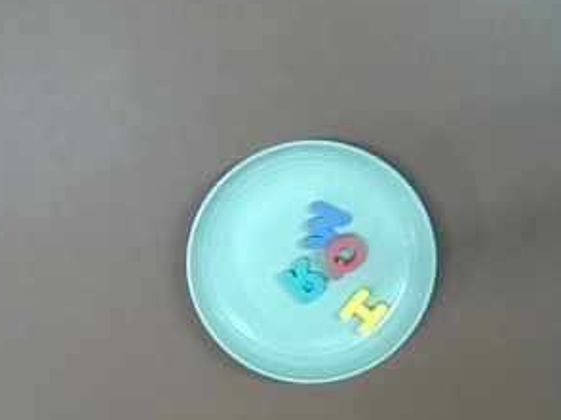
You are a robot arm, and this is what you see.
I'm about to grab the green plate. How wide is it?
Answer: 7.9 inches
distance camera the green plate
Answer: 24.5 inches
